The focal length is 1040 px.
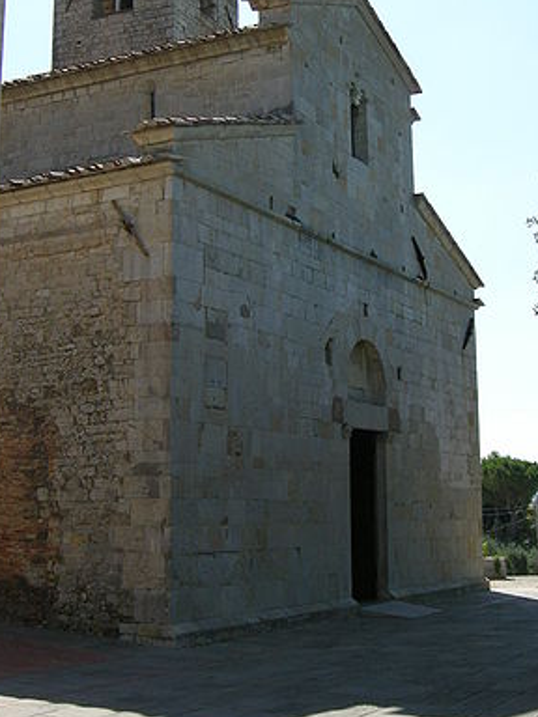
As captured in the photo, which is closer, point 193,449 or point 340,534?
point 193,449

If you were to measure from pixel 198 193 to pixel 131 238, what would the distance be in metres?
1.14

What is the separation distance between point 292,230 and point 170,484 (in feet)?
16.4

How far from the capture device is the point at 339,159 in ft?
58.1

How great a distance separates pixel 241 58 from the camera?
17014 millimetres

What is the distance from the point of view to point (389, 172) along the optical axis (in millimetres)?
19800

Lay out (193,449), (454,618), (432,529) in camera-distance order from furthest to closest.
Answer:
(432,529) → (454,618) → (193,449)

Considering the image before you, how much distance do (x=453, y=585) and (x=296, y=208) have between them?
8.49 meters

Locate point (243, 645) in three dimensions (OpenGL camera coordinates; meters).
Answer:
(-0.31, -3.51, -12.89)

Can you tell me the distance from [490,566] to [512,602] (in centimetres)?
942

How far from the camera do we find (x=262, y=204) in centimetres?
1525

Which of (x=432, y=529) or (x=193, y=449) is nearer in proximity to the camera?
(x=193, y=449)

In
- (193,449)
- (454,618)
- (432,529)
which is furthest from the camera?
(432,529)

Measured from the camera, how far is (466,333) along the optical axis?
890 inches

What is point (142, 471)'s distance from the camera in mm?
12944

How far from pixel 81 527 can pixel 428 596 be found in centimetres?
824

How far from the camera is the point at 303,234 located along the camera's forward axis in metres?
16.3

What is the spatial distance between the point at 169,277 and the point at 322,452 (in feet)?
14.8

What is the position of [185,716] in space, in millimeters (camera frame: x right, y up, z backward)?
(-669, -2874, -8486)

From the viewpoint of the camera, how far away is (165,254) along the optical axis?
43.4 feet

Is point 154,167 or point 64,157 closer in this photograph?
point 154,167

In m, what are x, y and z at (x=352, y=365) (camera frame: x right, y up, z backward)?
(1.46, -0.11, -18.23)

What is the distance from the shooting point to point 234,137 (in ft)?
48.1
